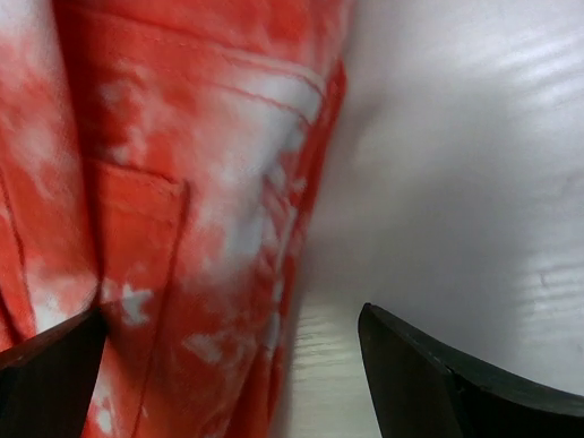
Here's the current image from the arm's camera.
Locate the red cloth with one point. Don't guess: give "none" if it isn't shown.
(143, 211)
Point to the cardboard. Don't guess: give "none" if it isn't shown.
none
